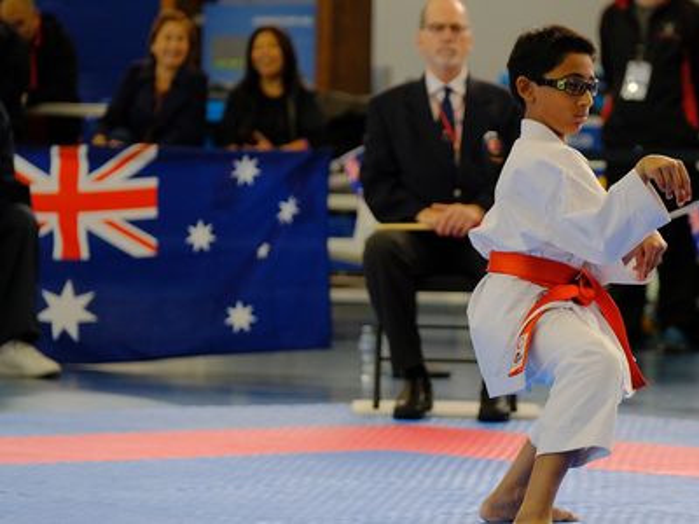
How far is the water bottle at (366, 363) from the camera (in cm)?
1447.0
